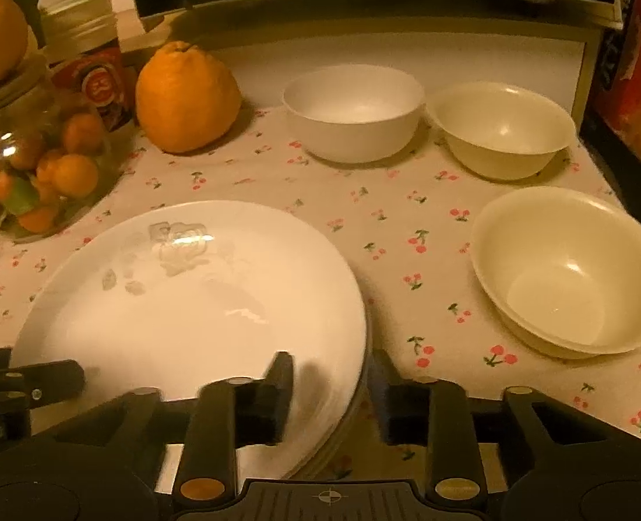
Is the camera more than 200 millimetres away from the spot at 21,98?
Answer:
yes
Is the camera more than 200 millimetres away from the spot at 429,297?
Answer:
yes
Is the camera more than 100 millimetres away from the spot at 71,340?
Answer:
yes
